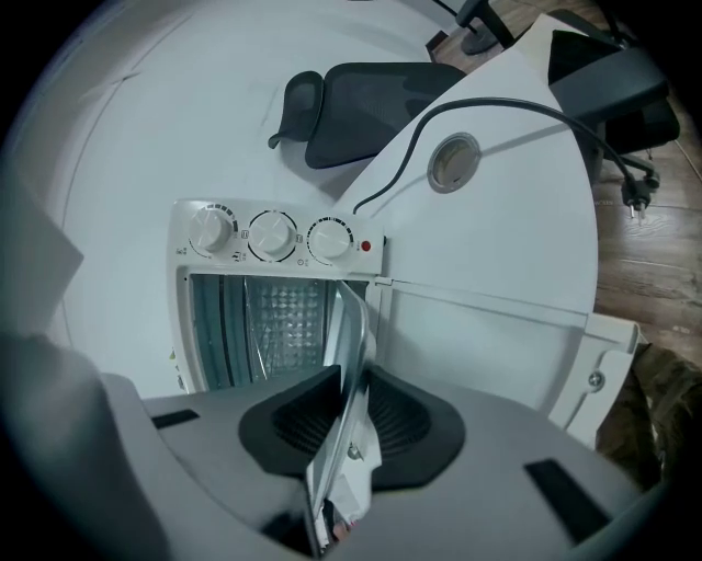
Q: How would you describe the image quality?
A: Wide fisheye view, slightly soft, with dark corners
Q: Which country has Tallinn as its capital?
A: Estonia
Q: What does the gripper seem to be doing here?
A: It seems to be opening or closing the door of a small white toaster oven.
Q: How far is point x=477, y=343 from where the picture was taken? In inches, please.
A: Point x=477, y=343 lies at roughly 4.3 in from the camera.
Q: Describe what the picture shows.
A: A gripper with black fingertips holds part of a white countertop oven on a white table, with black office chairs nearby.
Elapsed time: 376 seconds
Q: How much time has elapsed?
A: 376 seconds have elapsed.
Q: Is the round grommet at x=452, y=163 in excess of 4 in from the lens? Reply YES or NO.
A: YES
